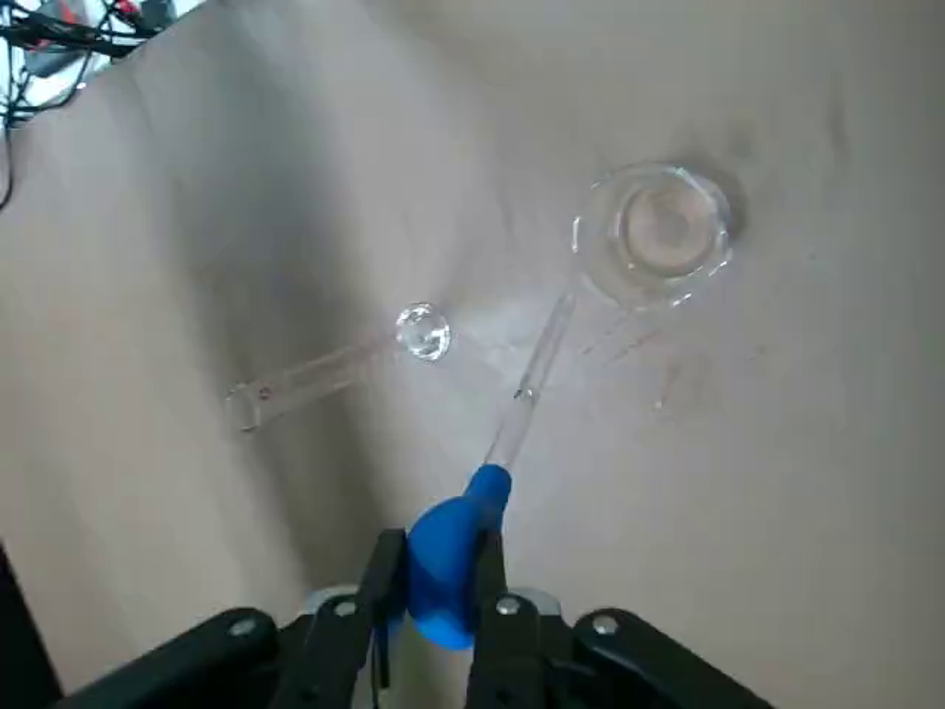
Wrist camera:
> The blue bulb at (442, 556) — depth?
(A) 10 inches (B) 6 inches
(B) 6 inches
